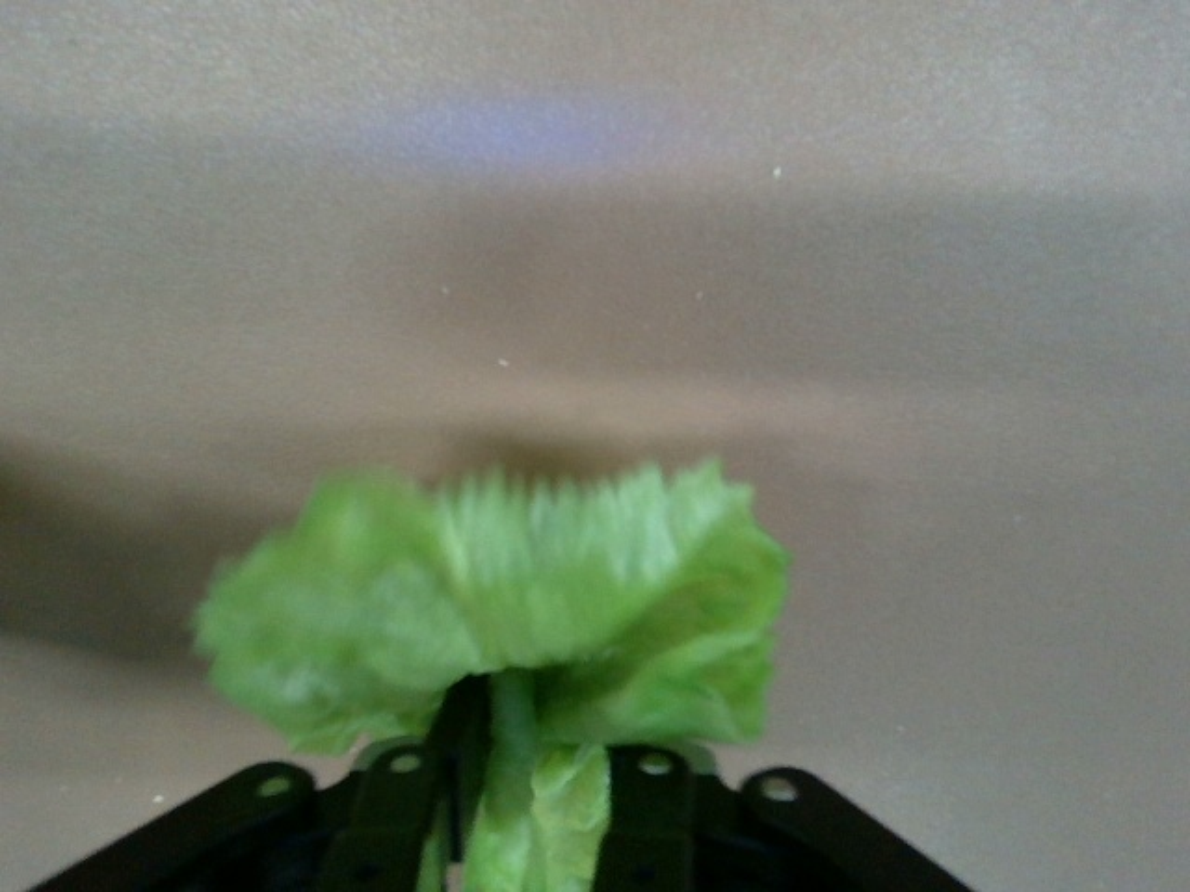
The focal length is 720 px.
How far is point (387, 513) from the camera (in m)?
0.130
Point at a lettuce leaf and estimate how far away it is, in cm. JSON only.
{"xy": [618, 603], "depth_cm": 12.3}
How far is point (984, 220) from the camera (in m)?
0.121
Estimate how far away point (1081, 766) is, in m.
0.169
